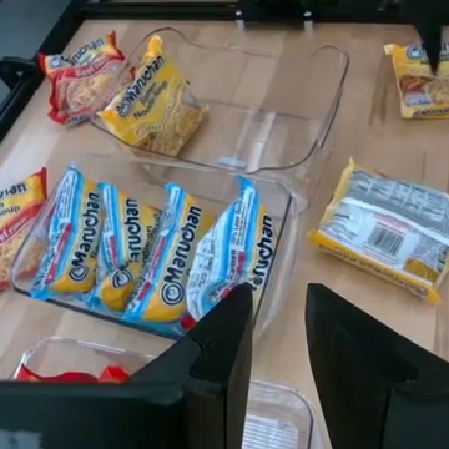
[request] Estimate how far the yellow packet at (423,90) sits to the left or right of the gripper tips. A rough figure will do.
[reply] I need to move sideways to line up with the yellow packet at (423,90), and the move is 201 millimetres to the right.
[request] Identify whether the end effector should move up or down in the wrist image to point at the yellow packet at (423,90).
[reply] To point straight at the yellow packet at (423,90), the robot's hand shifts in its camera picture up.
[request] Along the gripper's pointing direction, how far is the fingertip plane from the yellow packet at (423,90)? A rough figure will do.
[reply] Projected onto the approach axis, the distance from the fingertips to the yellow packet at (423,90) comes to 395 millimetres.
